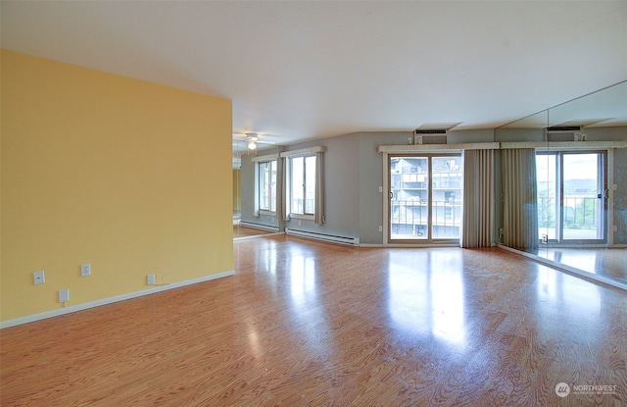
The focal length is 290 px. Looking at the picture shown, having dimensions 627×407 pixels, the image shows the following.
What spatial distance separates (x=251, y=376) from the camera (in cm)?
181

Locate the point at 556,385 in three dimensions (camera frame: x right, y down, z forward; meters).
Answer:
(1.46, 1.09, 1.71)

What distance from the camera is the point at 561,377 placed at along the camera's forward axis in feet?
5.87

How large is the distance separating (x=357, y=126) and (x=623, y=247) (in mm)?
4248

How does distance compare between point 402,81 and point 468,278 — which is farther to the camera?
point 468,278

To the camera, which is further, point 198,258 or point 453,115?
point 453,115

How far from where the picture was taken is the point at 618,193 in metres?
4.02

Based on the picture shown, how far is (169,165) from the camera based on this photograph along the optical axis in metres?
3.36

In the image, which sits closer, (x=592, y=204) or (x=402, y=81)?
(x=402, y=81)

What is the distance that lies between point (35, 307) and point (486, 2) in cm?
436

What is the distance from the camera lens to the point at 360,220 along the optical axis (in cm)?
589

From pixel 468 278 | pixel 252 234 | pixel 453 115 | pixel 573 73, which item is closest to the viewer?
pixel 573 73

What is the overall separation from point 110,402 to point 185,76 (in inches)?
113

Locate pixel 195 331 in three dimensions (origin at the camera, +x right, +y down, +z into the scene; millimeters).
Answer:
(-989, 1075, 2387)

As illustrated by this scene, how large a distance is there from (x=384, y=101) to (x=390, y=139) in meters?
2.08

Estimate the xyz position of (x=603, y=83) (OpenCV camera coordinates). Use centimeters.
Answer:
(338, -139, 331)

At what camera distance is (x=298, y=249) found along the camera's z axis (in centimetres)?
567

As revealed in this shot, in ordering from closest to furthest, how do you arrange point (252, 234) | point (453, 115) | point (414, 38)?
1. point (414, 38)
2. point (453, 115)
3. point (252, 234)

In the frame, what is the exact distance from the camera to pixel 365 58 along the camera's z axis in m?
2.62

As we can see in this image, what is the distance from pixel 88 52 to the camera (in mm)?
2510

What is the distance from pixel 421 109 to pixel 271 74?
245cm

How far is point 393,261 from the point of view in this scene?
468cm

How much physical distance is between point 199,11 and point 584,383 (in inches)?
135
